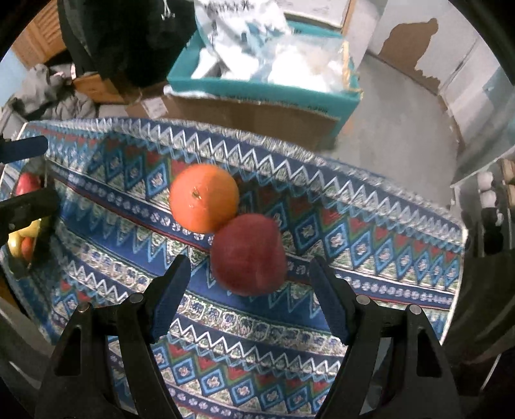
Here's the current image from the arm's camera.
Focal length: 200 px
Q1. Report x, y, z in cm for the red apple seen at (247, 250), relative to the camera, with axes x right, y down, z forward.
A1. -0.1, 3.0, 14.0

